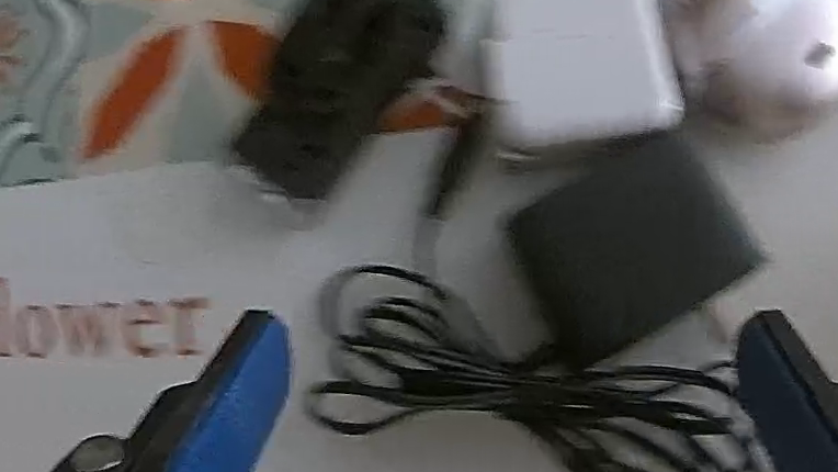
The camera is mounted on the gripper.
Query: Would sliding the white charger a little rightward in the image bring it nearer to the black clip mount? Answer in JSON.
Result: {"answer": "no"}
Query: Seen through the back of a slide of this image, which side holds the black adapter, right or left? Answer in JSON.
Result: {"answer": "left"}
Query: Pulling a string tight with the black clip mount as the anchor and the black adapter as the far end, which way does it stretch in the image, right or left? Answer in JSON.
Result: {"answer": "right"}
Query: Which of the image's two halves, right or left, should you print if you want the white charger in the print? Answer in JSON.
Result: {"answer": "right"}
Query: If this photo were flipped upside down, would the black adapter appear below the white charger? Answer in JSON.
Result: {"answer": "no"}
